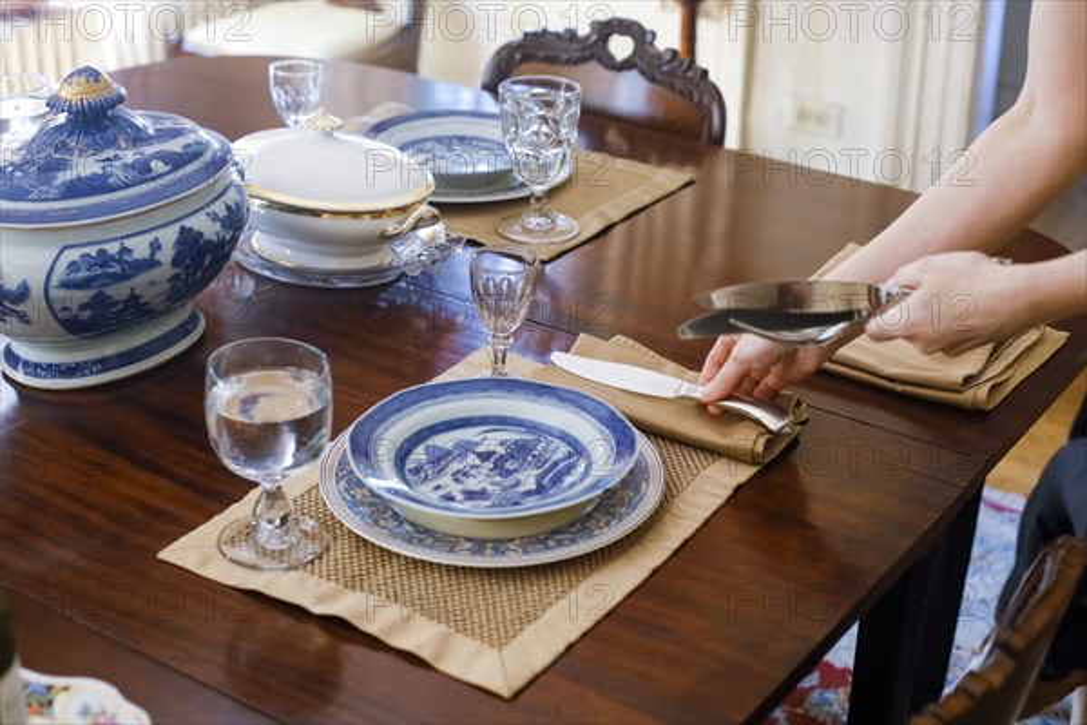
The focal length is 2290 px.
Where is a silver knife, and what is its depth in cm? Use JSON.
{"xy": [671, 388], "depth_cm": 188.1}
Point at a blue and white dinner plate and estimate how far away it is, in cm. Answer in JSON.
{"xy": [491, 550], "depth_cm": 166.8}
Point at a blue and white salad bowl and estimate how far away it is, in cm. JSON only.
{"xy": [493, 454], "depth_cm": 177.7}
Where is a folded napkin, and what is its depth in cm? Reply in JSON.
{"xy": [676, 412], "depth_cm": 185.6}
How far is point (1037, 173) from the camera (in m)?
2.04
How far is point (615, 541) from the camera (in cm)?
168.6
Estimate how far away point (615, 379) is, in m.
1.90
